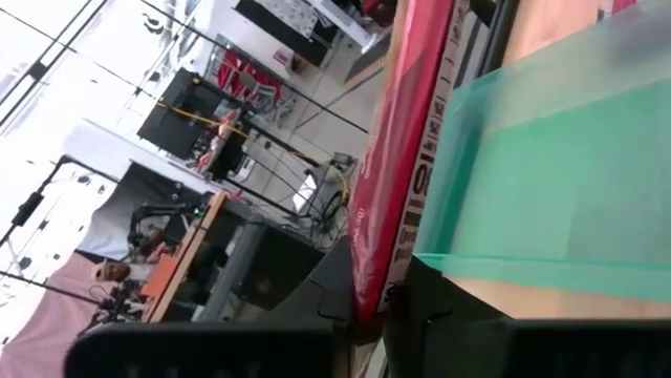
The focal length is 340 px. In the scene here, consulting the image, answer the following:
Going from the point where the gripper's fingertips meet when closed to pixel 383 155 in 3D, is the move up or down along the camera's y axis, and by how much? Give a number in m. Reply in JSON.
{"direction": "up", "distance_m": 0.027}

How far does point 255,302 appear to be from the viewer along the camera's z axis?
2.248m

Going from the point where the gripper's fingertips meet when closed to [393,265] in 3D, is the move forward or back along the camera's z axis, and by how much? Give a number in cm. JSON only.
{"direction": "back", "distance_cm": 3.9}

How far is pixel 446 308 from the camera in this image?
0.198 feet

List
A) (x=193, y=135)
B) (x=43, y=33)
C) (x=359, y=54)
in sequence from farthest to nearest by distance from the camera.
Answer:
(x=359, y=54)
(x=43, y=33)
(x=193, y=135)

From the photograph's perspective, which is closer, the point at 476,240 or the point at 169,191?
the point at 476,240

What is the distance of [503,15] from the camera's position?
443 millimetres

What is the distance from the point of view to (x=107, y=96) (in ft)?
10.881

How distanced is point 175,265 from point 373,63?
9.369ft

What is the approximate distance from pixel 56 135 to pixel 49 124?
108 mm

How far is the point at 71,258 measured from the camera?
3.101m

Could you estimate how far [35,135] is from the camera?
2.981m

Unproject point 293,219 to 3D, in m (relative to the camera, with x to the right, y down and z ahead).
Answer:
(-0.410, 0.249, 3.095)

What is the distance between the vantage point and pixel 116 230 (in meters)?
3.312

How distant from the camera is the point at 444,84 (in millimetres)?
70

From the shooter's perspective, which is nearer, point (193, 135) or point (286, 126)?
point (193, 135)

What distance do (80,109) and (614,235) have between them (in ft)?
13.251

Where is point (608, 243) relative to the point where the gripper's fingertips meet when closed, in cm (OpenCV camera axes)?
(17.1, 1.5, 11.5)

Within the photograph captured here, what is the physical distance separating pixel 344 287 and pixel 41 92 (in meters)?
3.926

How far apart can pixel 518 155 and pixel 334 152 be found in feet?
9.865

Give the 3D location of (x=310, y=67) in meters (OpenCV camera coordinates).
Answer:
(-0.427, -1.951, 5.307)

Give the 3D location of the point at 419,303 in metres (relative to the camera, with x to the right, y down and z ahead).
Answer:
(0.016, 0.021, 0.065)

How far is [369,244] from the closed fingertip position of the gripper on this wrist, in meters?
0.039

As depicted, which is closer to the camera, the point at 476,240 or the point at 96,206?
the point at 476,240

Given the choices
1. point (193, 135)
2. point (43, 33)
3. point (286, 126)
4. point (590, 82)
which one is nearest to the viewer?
point (590, 82)

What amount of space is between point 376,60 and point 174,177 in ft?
8.298

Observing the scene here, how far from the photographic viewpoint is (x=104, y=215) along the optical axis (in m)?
3.267
